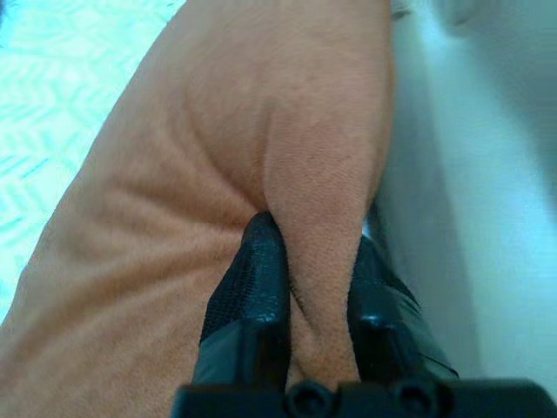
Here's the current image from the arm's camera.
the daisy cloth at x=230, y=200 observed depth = daisy cloth not visible
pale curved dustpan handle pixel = can't see any pale curved dustpan handle
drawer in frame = NO
